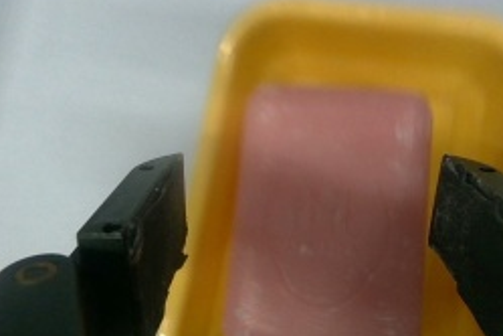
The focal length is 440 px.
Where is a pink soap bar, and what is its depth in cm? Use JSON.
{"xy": [328, 243], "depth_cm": 11.6}
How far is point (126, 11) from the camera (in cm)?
18.4
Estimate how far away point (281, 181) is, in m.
0.120
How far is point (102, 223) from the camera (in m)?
0.072
